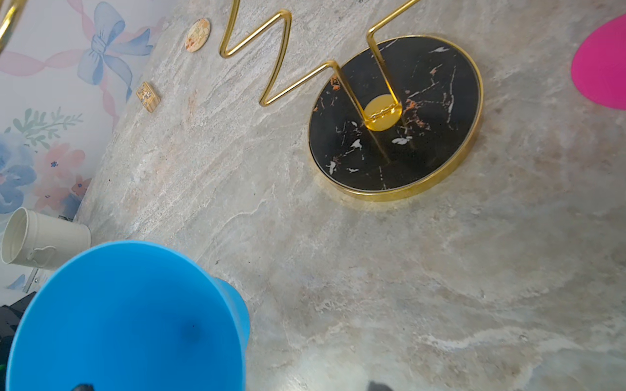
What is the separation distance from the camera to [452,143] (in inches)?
12.40

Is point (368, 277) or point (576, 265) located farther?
point (368, 277)

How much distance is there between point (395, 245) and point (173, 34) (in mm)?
542

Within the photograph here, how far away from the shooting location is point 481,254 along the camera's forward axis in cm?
30.0

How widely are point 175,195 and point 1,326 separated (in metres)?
0.264

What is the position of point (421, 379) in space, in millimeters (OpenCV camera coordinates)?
(83, 140, 286)

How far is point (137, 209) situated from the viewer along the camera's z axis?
1.625ft

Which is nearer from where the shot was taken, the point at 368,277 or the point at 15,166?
the point at 368,277

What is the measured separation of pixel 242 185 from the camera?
419mm

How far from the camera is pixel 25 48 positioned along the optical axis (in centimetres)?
47.1

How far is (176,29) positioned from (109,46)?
0.470ft

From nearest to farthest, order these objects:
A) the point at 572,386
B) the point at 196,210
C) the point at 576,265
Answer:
the point at 572,386 → the point at 576,265 → the point at 196,210

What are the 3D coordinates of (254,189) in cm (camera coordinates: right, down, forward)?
(-7.7, -0.7, 40.9)

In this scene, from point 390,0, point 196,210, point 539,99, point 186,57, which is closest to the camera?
point 539,99

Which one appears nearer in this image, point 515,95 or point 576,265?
point 576,265

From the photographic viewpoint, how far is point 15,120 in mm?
486

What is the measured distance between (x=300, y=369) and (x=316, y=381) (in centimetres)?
1.8

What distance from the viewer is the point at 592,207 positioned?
0.287m

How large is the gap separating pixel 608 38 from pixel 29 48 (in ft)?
2.380

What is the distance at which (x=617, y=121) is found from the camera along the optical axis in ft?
0.979

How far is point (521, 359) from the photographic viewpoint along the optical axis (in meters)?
0.271

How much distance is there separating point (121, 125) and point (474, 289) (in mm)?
615

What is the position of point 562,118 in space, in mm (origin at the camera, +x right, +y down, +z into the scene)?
(182, -54, 311)
